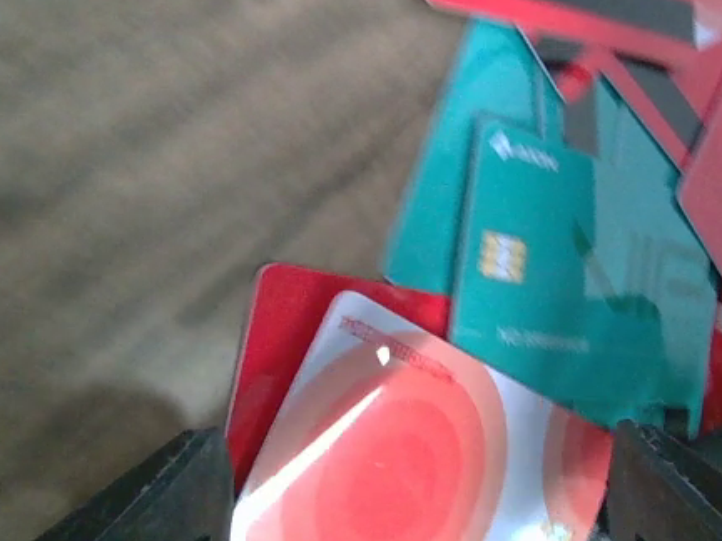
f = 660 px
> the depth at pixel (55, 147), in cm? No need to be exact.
Roughly 9 centimetres.
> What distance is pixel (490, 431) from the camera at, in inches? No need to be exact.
Roughly 5 inches.
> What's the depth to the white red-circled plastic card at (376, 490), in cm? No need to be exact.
Roughly 12 centimetres.
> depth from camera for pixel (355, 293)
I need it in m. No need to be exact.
Roughly 0.11 metres.
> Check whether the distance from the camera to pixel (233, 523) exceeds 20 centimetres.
Nope.
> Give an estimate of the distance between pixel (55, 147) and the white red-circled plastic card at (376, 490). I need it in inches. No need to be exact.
Roughly 3 inches.
